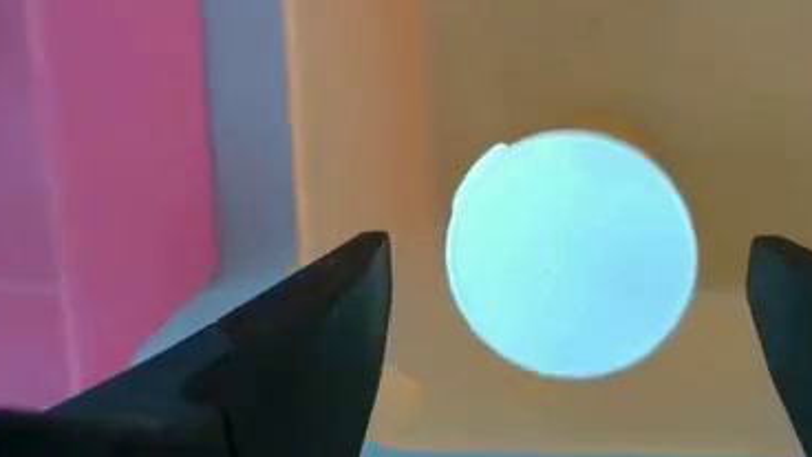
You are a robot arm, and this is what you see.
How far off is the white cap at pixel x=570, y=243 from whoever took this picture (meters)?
0.135 m
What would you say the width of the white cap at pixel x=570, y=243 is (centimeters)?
4.7 cm
